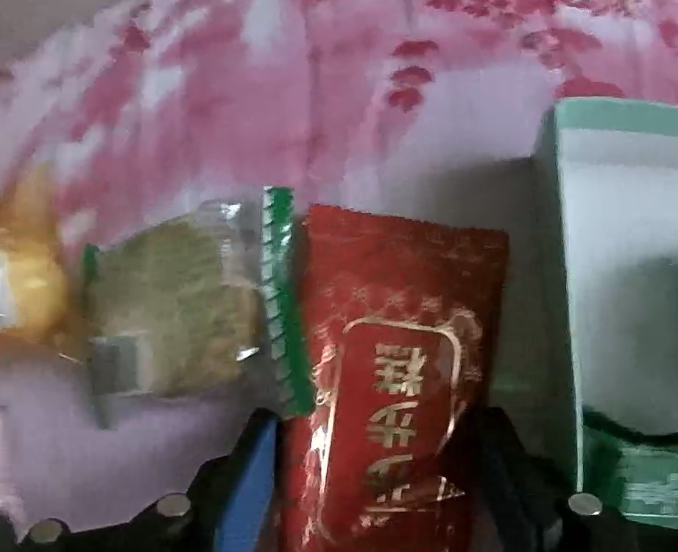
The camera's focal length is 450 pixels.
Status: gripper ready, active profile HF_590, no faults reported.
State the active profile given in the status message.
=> HF_590
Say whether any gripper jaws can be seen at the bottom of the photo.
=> Yes, they can.
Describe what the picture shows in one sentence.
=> A gripper reaches around a red packet with gold lettering, which lies on a pink and white patterned cloth beside a clear green-edged packet, a yellow item and an open pale box with green edges.
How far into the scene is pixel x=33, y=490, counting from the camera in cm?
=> 13.2 centimeters
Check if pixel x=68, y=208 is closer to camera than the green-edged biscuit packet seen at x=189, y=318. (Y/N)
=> N
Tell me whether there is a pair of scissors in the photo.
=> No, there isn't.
